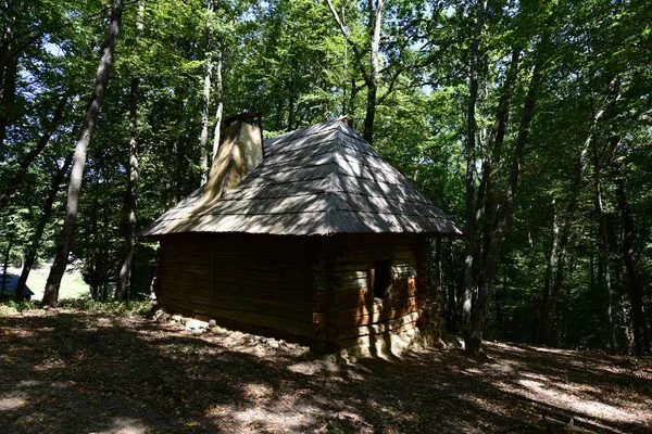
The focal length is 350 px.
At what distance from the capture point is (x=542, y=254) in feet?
66.7

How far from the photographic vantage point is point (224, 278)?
962cm

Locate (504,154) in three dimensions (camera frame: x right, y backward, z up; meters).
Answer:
(7.36, -14.29, 2.57)

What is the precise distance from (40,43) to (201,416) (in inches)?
681

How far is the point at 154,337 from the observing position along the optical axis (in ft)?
26.7

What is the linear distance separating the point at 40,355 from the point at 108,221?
52.0 ft

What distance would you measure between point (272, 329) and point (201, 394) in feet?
10.9

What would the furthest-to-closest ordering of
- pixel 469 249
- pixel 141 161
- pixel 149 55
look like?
1. pixel 141 161
2. pixel 149 55
3. pixel 469 249

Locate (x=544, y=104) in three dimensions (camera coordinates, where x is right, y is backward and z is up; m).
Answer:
(7.49, -11.87, 3.85)

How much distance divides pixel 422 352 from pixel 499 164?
8630 millimetres

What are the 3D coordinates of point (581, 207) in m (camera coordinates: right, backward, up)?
(12.39, -16.80, 0.45)

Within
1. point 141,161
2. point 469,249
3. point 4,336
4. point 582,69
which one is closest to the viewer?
point 4,336

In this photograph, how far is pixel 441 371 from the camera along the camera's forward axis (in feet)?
27.2

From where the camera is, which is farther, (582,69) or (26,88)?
(26,88)

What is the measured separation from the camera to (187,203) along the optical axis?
39.2 feet

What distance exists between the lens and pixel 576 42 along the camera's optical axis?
7824mm

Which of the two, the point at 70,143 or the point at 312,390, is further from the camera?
the point at 70,143

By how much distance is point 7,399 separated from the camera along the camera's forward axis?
174 inches

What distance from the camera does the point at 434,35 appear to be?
1366cm

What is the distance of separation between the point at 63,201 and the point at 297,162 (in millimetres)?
19797

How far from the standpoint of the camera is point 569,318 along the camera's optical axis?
912 inches

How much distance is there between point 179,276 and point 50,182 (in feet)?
48.0

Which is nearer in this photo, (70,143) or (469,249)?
(469,249)
